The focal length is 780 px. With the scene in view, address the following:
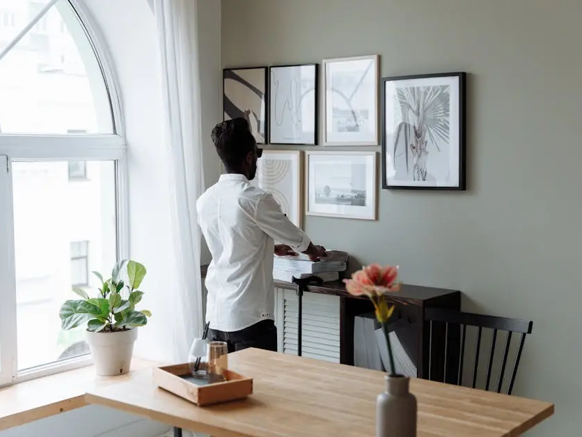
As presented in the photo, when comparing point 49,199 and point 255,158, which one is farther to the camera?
point 49,199

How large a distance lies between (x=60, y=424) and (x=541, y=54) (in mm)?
2824

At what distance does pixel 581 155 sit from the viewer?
323 cm

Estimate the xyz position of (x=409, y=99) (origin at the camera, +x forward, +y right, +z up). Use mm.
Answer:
(3677, 553, 558)

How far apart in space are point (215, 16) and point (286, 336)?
1.83m

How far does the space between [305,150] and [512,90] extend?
1159 mm

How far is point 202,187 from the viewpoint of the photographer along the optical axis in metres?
4.16

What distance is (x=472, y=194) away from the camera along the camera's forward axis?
3534mm

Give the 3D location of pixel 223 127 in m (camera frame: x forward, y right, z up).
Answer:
(3.25, -0.28, 0.38)

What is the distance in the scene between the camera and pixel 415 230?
3.73 m

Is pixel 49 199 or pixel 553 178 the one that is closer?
pixel 553 178

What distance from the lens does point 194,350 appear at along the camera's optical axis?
7.92 ft

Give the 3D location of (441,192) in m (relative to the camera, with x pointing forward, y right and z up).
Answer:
(3.63, 0.69, 0.12)

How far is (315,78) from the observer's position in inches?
158

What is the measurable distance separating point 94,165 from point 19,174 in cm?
48

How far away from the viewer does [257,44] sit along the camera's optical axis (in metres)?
4.29

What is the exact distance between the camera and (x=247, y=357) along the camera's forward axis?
2844 mm

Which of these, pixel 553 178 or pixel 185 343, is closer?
pixel 553 178

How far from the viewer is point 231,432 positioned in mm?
2061

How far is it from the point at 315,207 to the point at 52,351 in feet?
5.17

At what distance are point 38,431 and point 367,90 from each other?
2.28m
